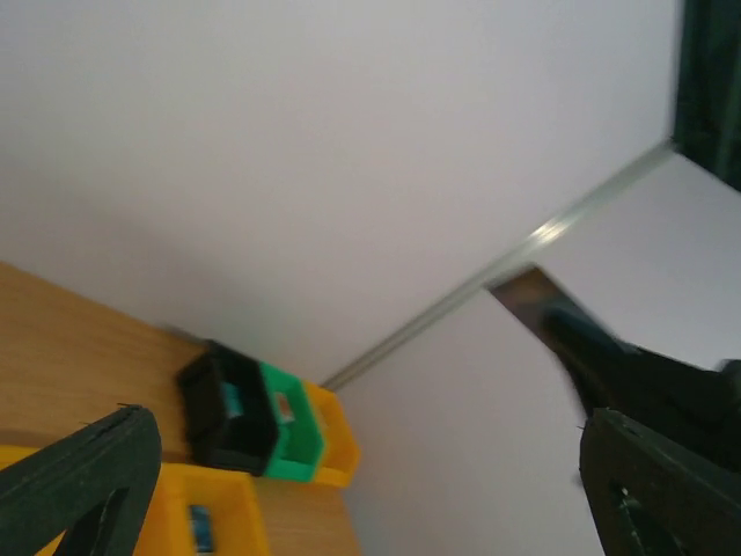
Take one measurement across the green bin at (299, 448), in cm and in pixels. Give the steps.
Real span ≈ 18.4 cm
Opposite edges: (290, 375), (296, 479)
Span in pixels = √((296 - 290)² + (479 - 375)²) = 104 px
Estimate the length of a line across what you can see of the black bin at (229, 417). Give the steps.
Real span ≈ 12.9 cm
Opposite edges: (185, 416), (270, 402)
Span in pixels = √((270 - 185)² + (416 - 402)²) = 86 px
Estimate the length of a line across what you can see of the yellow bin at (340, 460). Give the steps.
Real span ≈ 18.5 cm
Opposite edges: (329, 391), (338, 485)
Span in pixels = √((338 - 329)² + (485 - 391)²) = 94 px
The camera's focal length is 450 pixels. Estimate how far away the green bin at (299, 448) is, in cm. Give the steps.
Distance = focal length × real span / span in pixels = 450 × 18.4 / 104 = 79.6 cm
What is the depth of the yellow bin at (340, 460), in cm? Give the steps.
Distance = focal length × real span / span in pixels = 450 × 18.5 / 94 = 88.6 cm
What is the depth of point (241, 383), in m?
0.75
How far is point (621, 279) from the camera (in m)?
0.85
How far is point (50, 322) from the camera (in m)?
0.55
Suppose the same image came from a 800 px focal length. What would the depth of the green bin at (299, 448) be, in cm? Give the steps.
Distance = focal length × real span / span in pixels = 800 × 18.4 / 104 = 141.5 cm
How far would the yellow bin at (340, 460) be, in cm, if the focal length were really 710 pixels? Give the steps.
Distance = focal length × real span / span in pixels = 710 × 18.5 / 94 = 139.7 cm
